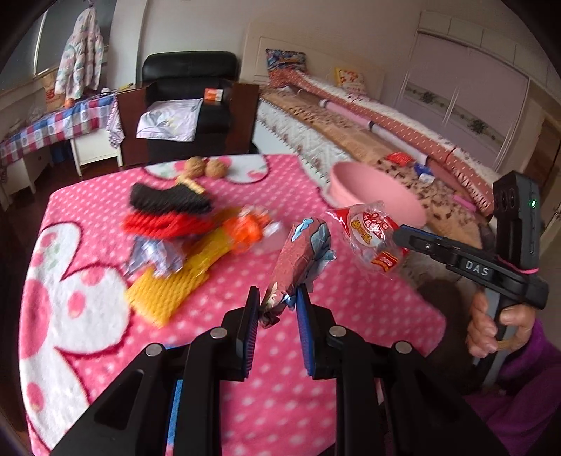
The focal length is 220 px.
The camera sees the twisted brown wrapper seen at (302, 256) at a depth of 129 mm.
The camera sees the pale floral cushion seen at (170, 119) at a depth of 1041 mm.
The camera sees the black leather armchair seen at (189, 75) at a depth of 1249 mm.
